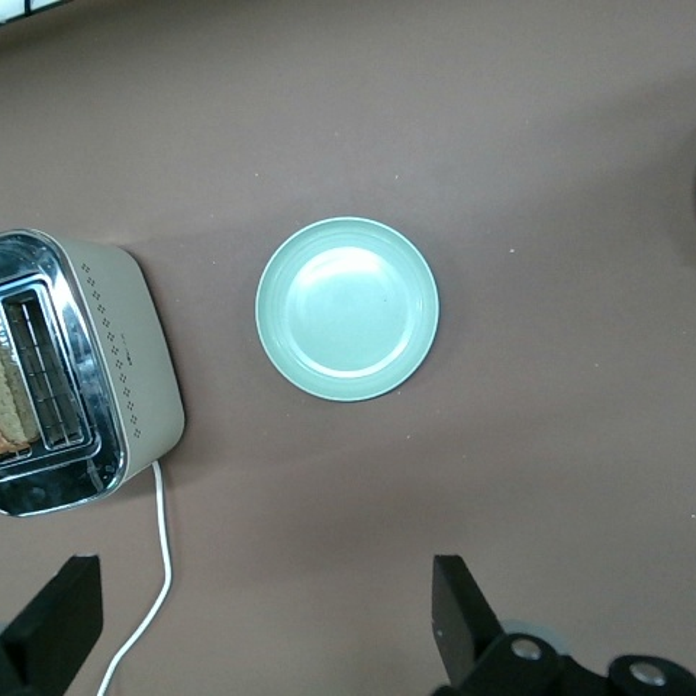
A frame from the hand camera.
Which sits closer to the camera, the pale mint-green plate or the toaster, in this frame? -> The toaster
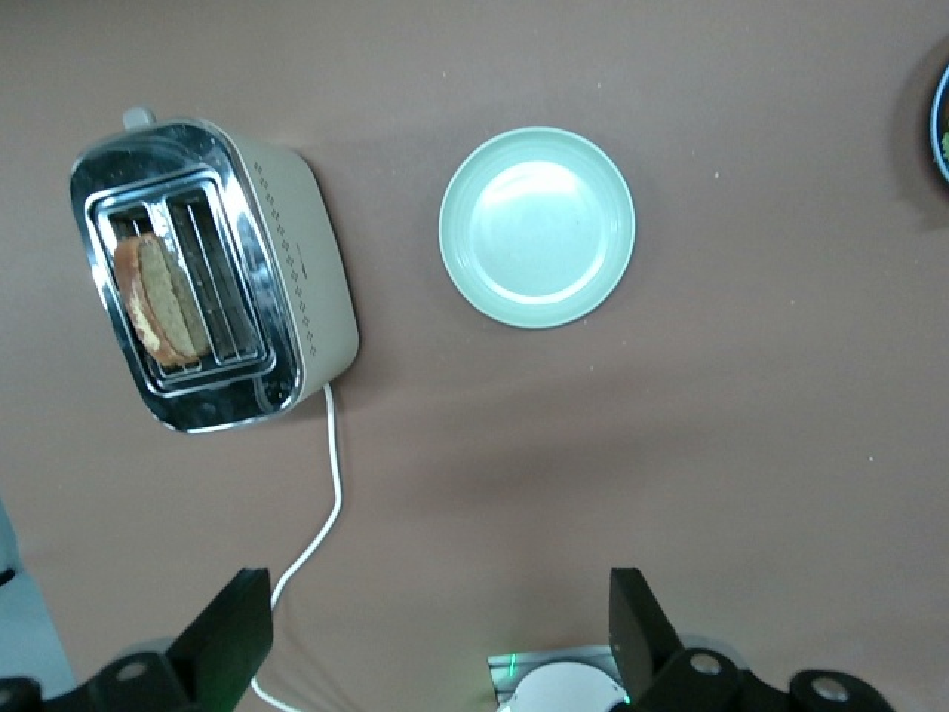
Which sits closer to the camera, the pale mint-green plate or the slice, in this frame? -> The slice
